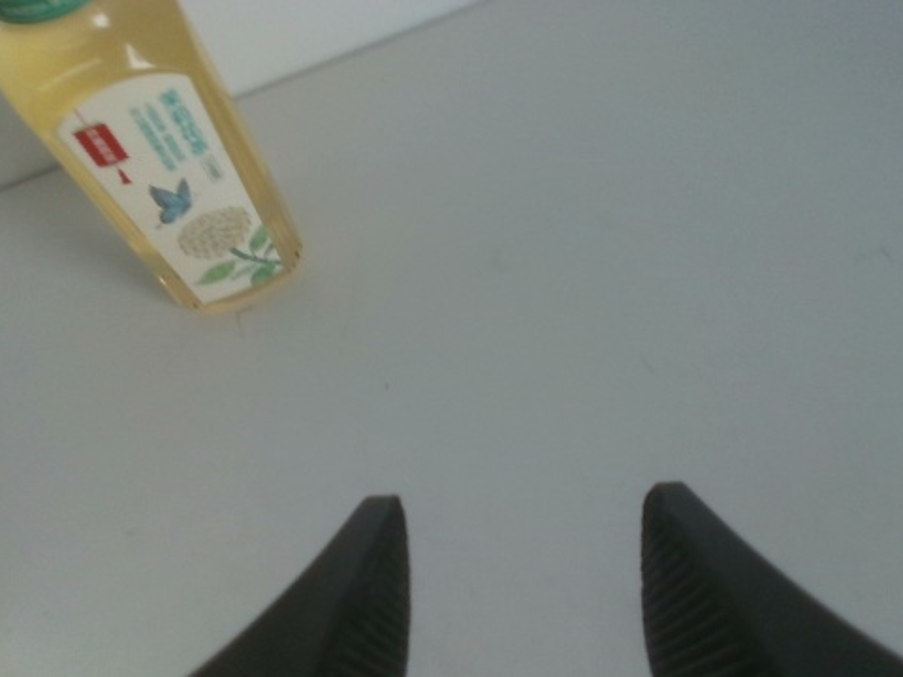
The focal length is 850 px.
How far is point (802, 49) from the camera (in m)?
0.438
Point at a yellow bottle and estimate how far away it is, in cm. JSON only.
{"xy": [143, 155], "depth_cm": 30.5}
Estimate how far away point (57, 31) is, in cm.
26.6
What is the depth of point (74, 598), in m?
0.326
